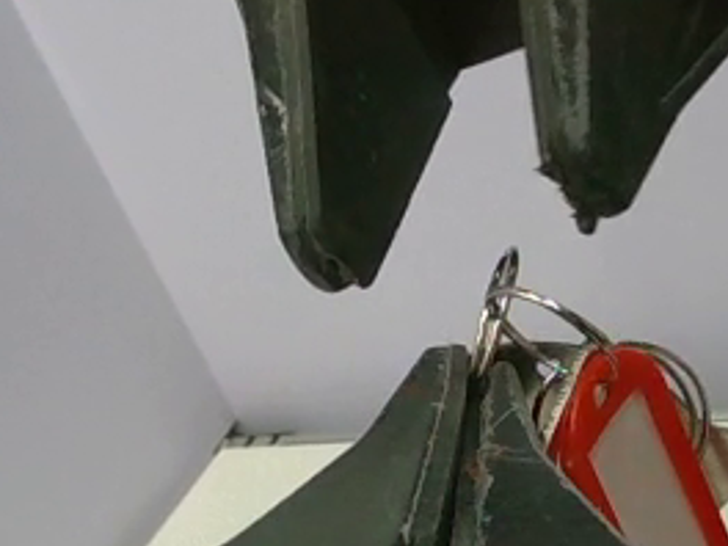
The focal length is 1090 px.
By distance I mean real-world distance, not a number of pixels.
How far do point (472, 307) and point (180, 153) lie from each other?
11.06 inches

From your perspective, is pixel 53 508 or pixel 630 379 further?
pixel 53 508

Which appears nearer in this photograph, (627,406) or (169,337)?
(627,406)

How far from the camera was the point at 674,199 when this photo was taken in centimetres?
78.5

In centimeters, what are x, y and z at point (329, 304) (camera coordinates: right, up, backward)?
(-2.9, -2.8, -97.5)

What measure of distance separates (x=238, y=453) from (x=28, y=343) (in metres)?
0.231

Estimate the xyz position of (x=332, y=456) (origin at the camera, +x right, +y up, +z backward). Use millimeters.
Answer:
(-26, -162, -975)

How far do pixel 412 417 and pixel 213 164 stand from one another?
0.839m

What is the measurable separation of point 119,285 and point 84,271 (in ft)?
0.139

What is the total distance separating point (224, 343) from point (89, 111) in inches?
9.71

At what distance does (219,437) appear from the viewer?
42.61 inches

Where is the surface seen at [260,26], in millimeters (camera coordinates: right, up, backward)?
(-15, 38, -168)

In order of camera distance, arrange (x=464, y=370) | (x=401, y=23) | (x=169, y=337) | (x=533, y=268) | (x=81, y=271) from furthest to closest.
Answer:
(x=169, y=337), (x=81, y=271), (x=533, y=268), (x=401, y=23), (x=464, y=370)

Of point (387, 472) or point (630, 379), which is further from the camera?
point (630, 379)

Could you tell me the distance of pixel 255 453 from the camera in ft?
3.355

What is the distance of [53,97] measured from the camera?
0.947 metres

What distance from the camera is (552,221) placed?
83.5cm

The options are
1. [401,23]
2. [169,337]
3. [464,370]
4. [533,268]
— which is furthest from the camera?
[169,337]

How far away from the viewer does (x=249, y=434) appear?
1.102m

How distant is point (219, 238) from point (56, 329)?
15.7 cm

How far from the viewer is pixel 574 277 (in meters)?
0.856

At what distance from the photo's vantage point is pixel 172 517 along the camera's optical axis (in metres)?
0.986

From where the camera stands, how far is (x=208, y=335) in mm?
1057
